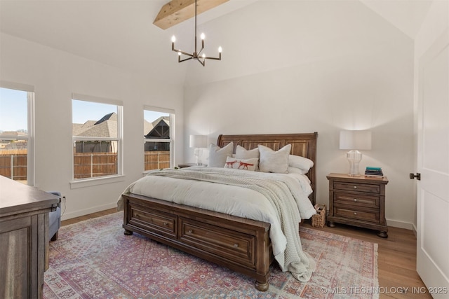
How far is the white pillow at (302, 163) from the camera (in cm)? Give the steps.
Endpoints: (288, 157), (313, 166)
True span ≈ 41.1 cm
Apparent span = √((313 - 288)² + (166 - 157)²) = 27 px
Focal length ≈ 230 px
Distance = focal length × true span / apparent span = 230 × 41.1 / 27 = 350.1 cm
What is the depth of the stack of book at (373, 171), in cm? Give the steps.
Endpoints: (364, 171), (382, 172)
True span ≈ 25.4 cm
Apparent span = √((382 - 364)² + (172 - 171)²) = 18 px
Distance = focal length × true span / apparent span = 230 × 25.4 / 18 = 324.6 cm
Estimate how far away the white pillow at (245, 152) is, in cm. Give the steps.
Endpoints: (235, 151), (259, 154)
True span ≈ 39.7 cm
Apparent span = √((259 - 235)² + (154 - 151)²) = 24 px
Distance = focal length × true span / apparent span = 230 × 39.7 / 24 = 380.5 cm
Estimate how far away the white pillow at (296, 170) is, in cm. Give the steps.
Endpoints: (288, 168), (307, 172)
True span ≈ 30.8 cm
Apparent span = √((307 - 288)² + (172 - 168)²) = 19 px
Distance = focal length × true span / apparent span = 230 × 30.8 / 19 = 372.8 cm
